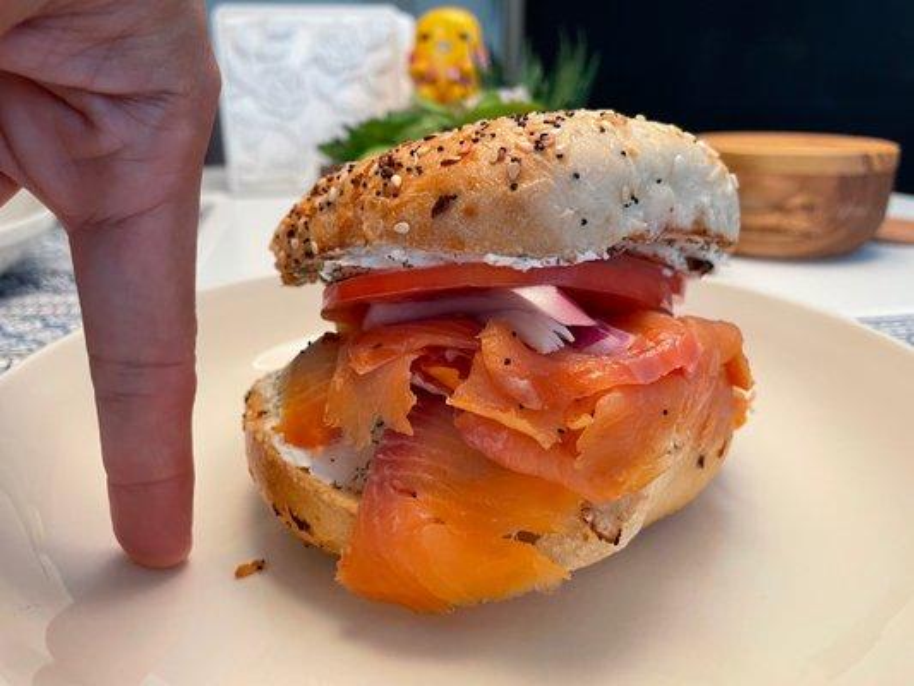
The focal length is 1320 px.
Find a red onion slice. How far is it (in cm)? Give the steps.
Position in the image: (482, 306)
Edges: (366, 314), (577, 304)
Size in the image = √((577 − 366)² + (314 − 304)²) = 211 px
True size ≈ 4.4 cm
Distance from the camera = focal length × true size ÷ size in the image = 1320 × 4.4 ÷ 211 = 27.5 cm
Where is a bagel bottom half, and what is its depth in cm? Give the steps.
Position in the image: (566, 547)
Edges: (251, 472), (686, 503)
Size in the image = √((686 − 251)² + (503 − 472)²) = 436 px
True size ≈ 8.8 cm
Distance from the camera = focal length × true size ÷ size in the image = 1320 × 8.8 ÷ 436 = 26.6 cm
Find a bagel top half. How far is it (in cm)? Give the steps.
Position in the image: (518, 199)
Edges: (278, 227), (734, 179)
Size in the image = √((734 − 278)² + (227 − 179)²) = 459 px
True size ≈ 9.0 cm
Distance from the camera = focal length × true size ÷ size in the image = 1320 × 9.0 ÷ 459 = 25.9 cm
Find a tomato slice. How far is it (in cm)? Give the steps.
Position in the image: (577, 280)
Edges: (326, 290), (683, 280)
Size in the image = √((683 − 326)² + (290 − 280)²) = 357 px
True size ≈ 7.4 cm
Distance from the camera = focal length × true size ÷ size in the image = 1320 × 7.4 ÷ 357 = 27.4 cm
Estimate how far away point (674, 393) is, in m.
0.264
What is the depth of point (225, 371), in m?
0.354
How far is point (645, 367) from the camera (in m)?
0.260
